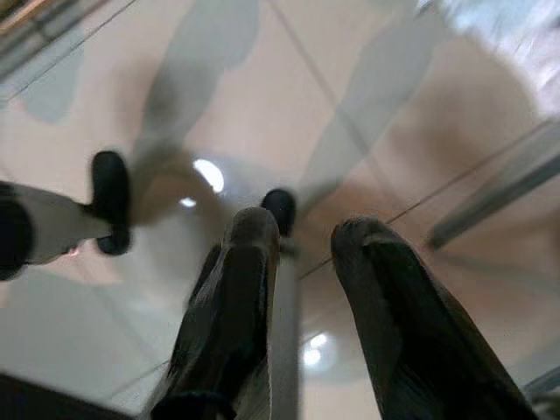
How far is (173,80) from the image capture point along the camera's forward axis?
624 mm

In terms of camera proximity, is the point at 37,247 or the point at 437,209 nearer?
the point at 37,247

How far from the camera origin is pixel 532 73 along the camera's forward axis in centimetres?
55.1

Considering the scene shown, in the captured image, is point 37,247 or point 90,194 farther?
point 90,194

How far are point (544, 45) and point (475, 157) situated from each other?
186mm

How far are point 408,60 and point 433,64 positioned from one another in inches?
1.62

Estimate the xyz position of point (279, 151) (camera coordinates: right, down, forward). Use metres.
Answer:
(0.001, -0.096, 0.630)

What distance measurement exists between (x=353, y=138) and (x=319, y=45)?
0.17m

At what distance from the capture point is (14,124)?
2.149 ft

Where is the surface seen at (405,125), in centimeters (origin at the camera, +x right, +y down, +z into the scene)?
(21.8, -13.8, 60.7)

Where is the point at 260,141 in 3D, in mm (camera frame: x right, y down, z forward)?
(-33, -114, 629)

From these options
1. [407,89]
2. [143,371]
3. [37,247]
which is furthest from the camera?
[143,371]

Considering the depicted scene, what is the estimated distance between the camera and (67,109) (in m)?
0.64

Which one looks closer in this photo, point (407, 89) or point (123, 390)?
point (407, 89)

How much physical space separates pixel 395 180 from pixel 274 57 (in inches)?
11.84

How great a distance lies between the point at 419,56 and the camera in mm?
586

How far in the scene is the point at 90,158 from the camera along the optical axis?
0.65m

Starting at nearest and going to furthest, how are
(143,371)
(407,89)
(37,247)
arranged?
(37,247)
(407,89)
(143,371)

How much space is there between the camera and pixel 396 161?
0.62 m

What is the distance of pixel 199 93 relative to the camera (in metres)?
0.62

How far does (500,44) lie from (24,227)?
2.283 feet

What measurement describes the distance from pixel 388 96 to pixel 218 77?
0.970ft

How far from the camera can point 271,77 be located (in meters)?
0.61
